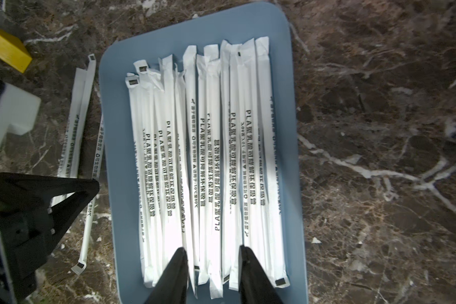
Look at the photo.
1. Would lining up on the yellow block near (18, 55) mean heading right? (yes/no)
no
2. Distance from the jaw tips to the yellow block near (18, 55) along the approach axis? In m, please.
0.215 meters along the approach axis.
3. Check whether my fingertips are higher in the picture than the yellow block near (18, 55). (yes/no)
No.
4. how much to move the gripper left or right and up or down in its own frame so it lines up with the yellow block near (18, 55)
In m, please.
Move 0.279 meters left and 0.100 meters up.
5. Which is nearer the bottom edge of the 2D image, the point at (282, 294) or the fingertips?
The point at (282, 294) is closer to the bottom edge than the fingertips.
